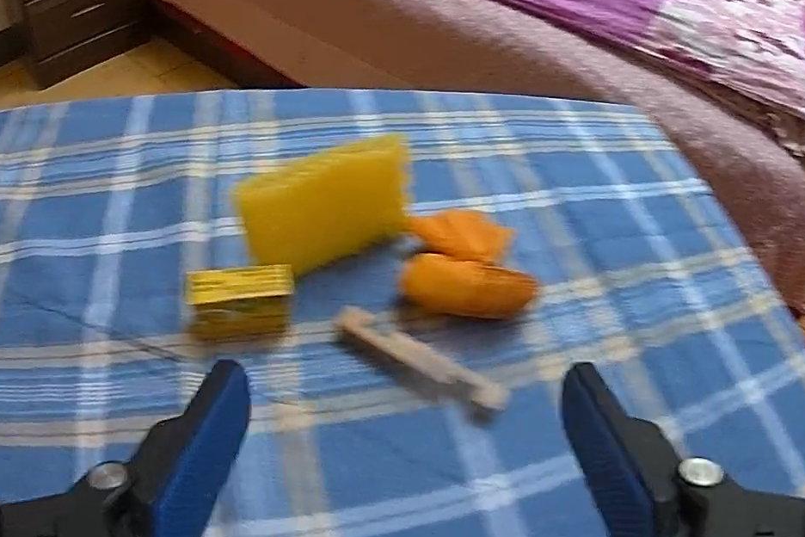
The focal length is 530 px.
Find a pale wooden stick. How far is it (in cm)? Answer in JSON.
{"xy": [419, 363], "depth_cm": 21.0}
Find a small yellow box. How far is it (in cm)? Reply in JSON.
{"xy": [242, 303], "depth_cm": 20.1}
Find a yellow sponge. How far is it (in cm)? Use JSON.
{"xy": [324, 200], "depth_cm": 22.1}
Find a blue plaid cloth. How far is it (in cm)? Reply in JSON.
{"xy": [333, 522], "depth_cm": 16.7}
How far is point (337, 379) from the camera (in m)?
0.209
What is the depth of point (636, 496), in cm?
7.0
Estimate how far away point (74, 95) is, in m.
1.276
